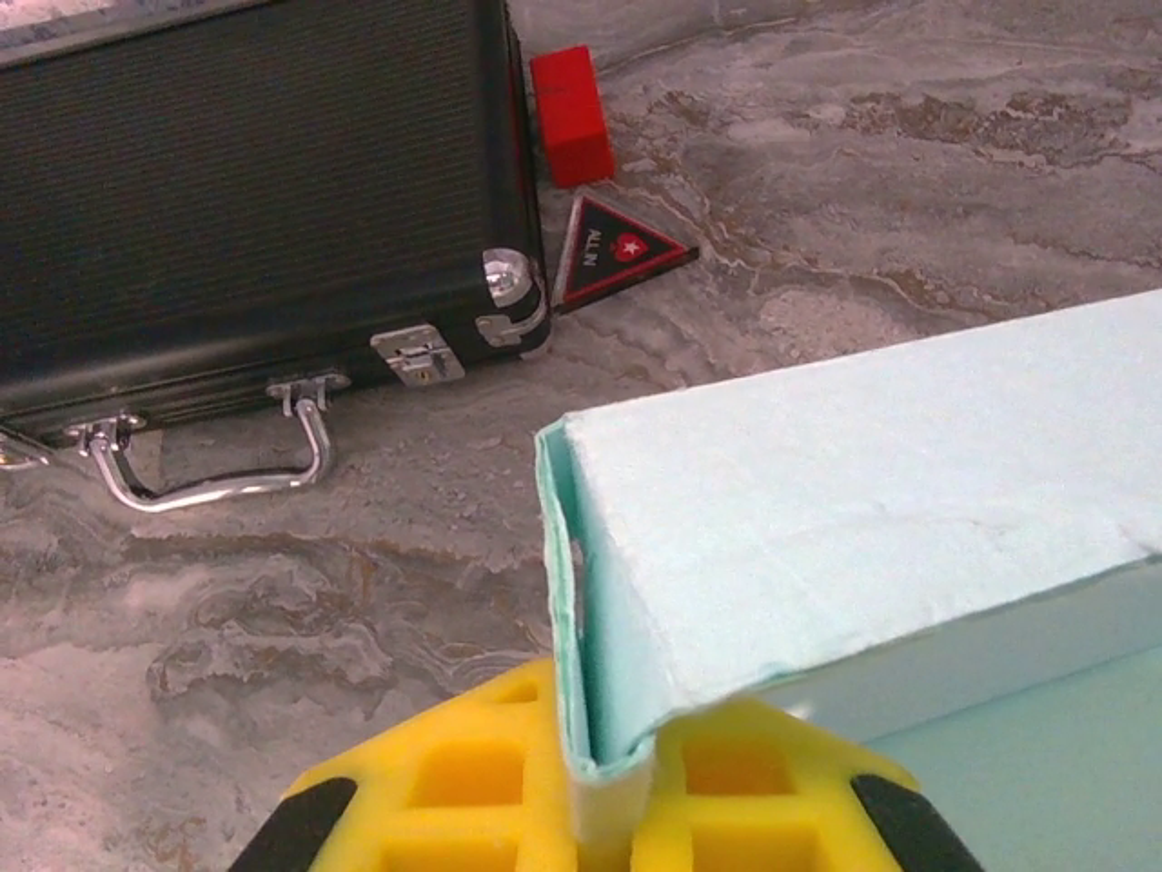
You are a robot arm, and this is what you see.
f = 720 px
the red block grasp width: 29 mm
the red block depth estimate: 325 mm
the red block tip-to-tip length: 65 mm
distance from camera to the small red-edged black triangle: 322 mm
